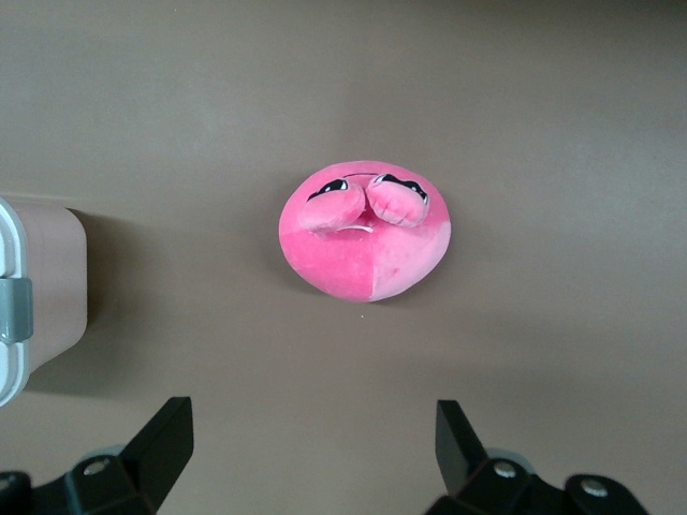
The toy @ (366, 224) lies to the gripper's right.
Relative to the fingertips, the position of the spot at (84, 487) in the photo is lower.
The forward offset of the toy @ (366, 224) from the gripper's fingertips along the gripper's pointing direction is 23.7 cm.
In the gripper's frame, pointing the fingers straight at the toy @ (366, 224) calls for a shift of 3.2 cm to the right and 6.5 cm up.
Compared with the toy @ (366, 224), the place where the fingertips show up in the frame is lower.
